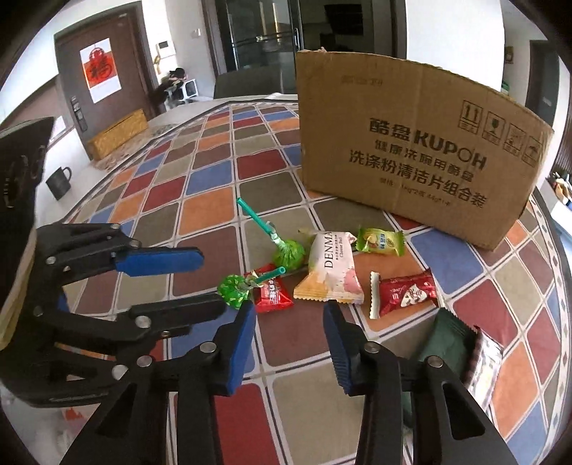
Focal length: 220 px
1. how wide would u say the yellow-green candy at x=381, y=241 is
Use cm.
2.1 centimeters
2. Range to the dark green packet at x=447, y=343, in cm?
11.3 centimeters
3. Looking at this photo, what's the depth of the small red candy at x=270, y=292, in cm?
15.3 centimeters
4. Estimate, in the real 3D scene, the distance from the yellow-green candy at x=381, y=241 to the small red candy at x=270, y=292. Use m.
0.098 meters
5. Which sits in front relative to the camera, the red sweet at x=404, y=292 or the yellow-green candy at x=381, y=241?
the red sweet
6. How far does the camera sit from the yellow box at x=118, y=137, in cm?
58.2 centimeters
